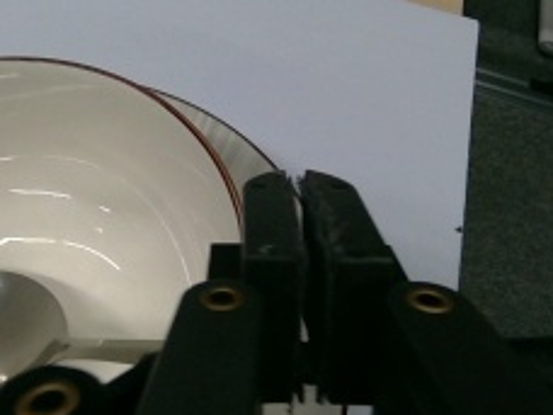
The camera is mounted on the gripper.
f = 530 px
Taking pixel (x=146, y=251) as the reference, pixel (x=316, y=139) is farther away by 6.7 cm.
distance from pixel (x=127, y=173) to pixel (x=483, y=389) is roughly 11.7 cm
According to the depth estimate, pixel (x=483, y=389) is 5.6 cm from the camera.
